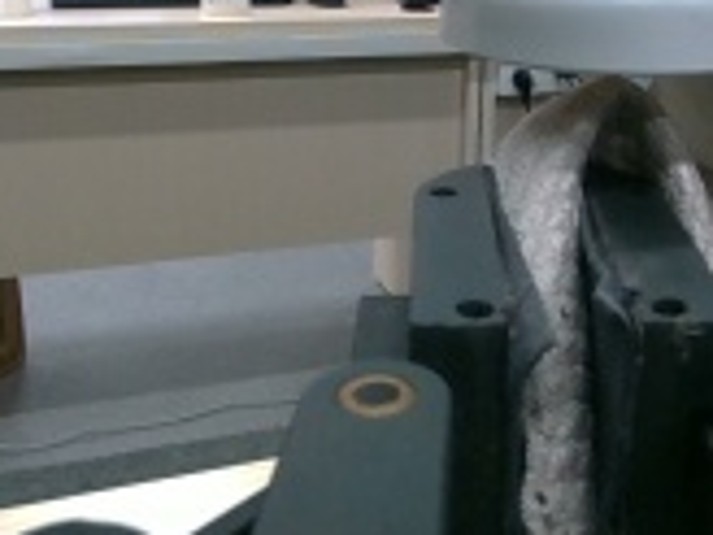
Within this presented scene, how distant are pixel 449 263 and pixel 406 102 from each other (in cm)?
166.2

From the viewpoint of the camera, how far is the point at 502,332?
7.7 centimetres

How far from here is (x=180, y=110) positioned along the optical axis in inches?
63.45

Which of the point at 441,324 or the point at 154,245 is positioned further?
the point at 154,245

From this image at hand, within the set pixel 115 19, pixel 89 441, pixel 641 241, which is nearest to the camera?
pixel 641 241

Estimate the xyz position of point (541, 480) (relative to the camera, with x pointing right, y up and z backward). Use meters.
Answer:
(0.017, -0.019, -0.086)

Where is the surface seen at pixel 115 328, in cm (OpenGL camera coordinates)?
(-54.1, -13.3, -224.1)

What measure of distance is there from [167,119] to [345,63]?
320 millimetres

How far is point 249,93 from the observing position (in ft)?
5.350

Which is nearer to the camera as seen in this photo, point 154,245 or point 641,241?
point 641,241

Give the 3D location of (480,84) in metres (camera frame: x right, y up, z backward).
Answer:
(0.234, 0.342, -1.731)

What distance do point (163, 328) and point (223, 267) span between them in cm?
36.1

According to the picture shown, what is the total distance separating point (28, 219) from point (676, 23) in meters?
1.642

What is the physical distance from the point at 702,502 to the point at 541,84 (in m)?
1.743

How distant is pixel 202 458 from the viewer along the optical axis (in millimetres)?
1744

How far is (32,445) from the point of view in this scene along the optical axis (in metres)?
1.797

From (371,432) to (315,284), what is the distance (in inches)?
94.16

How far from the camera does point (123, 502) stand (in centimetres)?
53.1

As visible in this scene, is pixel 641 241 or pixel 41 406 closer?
pixel 641 241

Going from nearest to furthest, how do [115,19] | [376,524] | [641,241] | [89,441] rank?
[376,524]
[641,241]
[115,19]
[89,441]

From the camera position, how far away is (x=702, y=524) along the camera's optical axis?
7.9 cm

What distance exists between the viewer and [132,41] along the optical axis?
1.531 meters

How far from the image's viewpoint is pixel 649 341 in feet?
0.244
